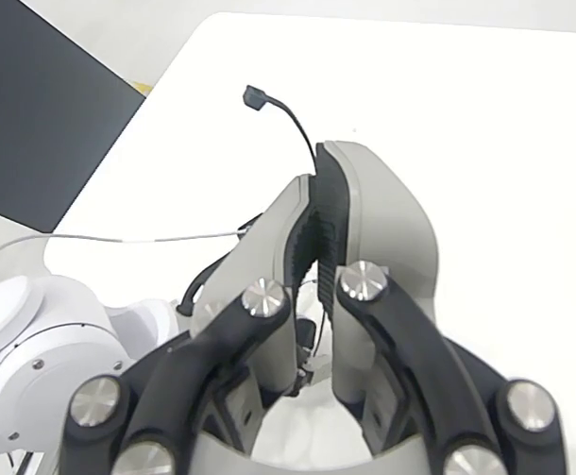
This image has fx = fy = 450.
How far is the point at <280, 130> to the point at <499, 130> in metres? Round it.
0.31 m
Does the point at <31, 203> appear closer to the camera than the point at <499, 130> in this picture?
no
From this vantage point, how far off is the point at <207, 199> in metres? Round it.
0.68 m
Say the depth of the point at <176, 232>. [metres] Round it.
0.69 m
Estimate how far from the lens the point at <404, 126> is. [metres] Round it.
0.54 m
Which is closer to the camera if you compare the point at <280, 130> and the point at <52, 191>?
the point at <280, 130>
